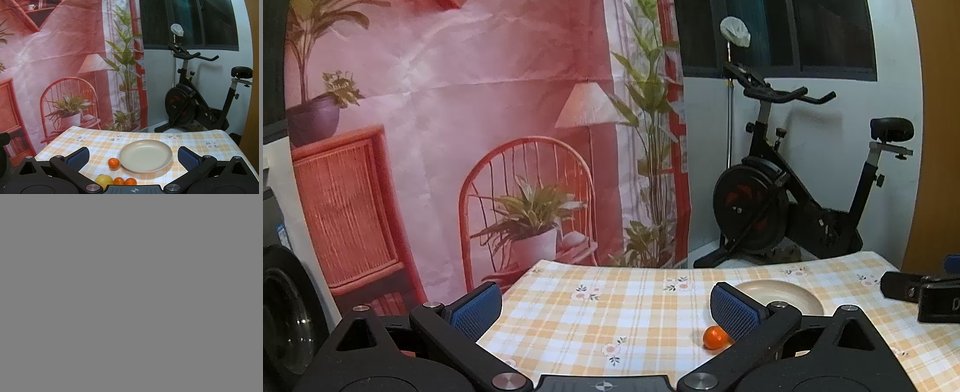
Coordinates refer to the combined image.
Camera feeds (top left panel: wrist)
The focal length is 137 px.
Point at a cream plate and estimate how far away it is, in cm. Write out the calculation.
Pixel: (145, 156)
Edges: (119, 160), (172, 152)
Size in pixels = √((172 − 119)² + (160 − 152)²) = 54 px
Physical size ≈ 19.8 cm
Distance from the camera = focal length × physical size / size in pixels = 137 × 19.8 / 54 = 50.2 cm
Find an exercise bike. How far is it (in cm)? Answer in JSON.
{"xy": [196, 105], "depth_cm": 134.3}
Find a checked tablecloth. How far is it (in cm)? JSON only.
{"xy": [198, 145], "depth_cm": 53.2}
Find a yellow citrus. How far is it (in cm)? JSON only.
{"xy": [103, 181], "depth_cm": 34.9}
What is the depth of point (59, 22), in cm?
60.2
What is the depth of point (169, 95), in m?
1.607
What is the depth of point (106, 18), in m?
0.801
